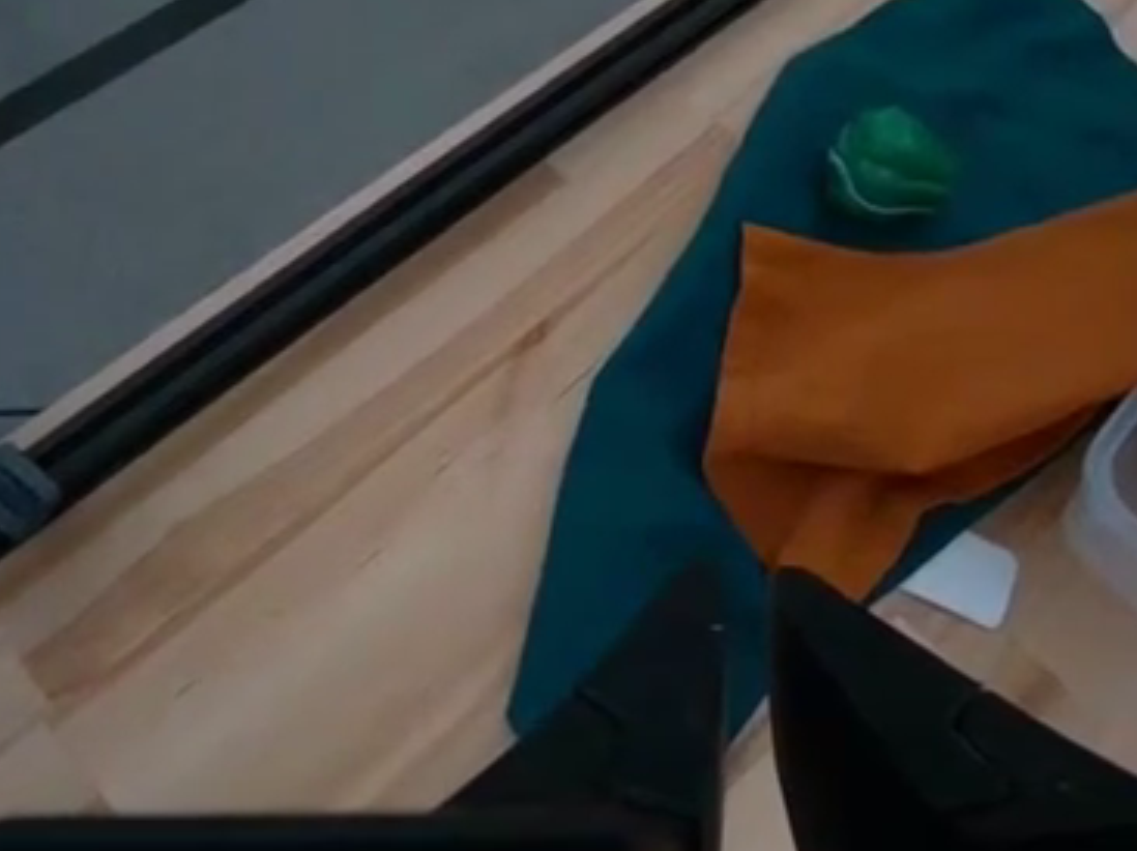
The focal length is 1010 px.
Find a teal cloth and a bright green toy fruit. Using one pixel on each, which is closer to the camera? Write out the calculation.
Teal cloth: pixel (989, 51), depth ~ 50.9 cm
Bright green toy fruit: pixel (890, 163), depth ~ 43.4 cm
Compare the depths: 43.4 < 50.9
Answer: bright green toy fruit
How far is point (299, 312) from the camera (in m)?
0.414
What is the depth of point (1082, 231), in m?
0.429
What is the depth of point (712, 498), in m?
0.384
